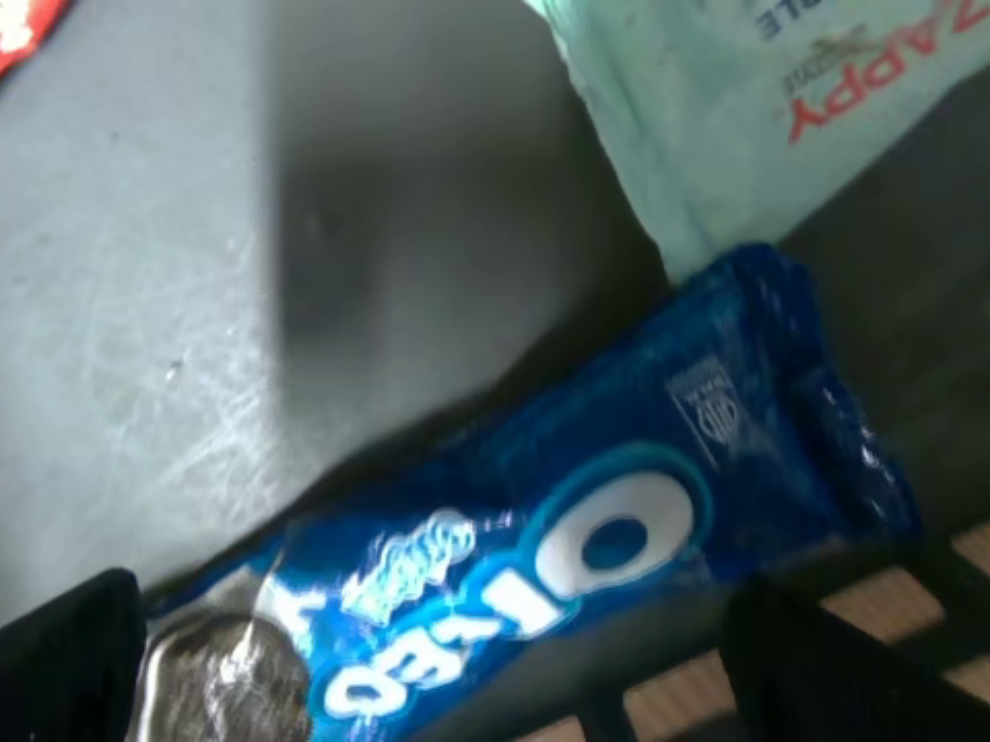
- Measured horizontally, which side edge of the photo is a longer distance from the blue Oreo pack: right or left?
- left
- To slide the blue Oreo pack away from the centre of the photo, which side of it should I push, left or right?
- left
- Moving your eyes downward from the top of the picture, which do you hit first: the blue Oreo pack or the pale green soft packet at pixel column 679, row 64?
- the pale green soft packet
